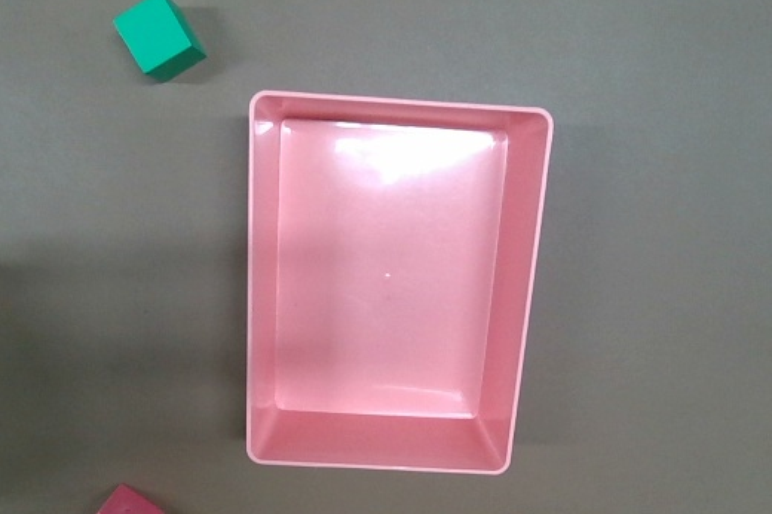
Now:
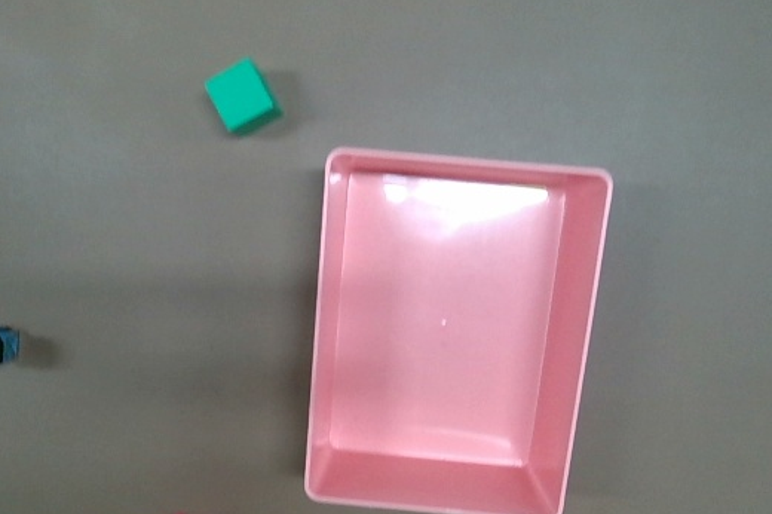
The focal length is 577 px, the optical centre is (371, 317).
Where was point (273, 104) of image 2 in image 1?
[193, 44]
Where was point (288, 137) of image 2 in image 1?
[212, 81]
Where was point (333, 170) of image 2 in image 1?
[259, 116]
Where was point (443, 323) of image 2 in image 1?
[386, 276]
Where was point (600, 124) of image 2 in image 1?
[542, 61]
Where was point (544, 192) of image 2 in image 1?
[486, 136]
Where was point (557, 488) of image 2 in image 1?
[505, 438]
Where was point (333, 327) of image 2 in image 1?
[271, 285]
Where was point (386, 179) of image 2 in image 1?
[321, 125]
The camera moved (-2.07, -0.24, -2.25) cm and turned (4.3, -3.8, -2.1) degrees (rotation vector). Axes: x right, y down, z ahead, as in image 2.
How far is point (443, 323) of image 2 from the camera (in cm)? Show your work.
In image 1: (386, 276)
Lens distortion: small
Corrected for the turn = (386, 276) rotated by (-4.3, 3.8, 2.1) degrees = (425, 321)
Shift in x = 425 − 443 = -18 px
Pixels from centre = 425 − 371 = 54 px
Depth = (focal length × move right − pixels from centre × move ahead) ÷ shift = (577 × (-2.07) − 54 × (-2.25)) ÷ (-18) = (-1194.39 − (-121.5)) ÷ (-18) = -1072.89 ÷ (-18) = 59.6 cm
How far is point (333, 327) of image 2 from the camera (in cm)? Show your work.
In image 1: (271, 285)
Lens distortion: small
Corrected for the turn = (271, 285) rotated by (-4.3, 3.8, 2.1) degrees = (311, 326)
Shift in x = 311 − 333 = -22 px
Pixels from centre = 311 − 371 = -60 px
Depth = (focal length × move right − pixels from centre × move ahead) ÷ shift = (577 × (-2.07) − (-60) × (-2.25)) ÷ (-22) = (-1194.39 − 135) ÷ (-22) = -1329.39 ÷ (-22) = 60.4 cm
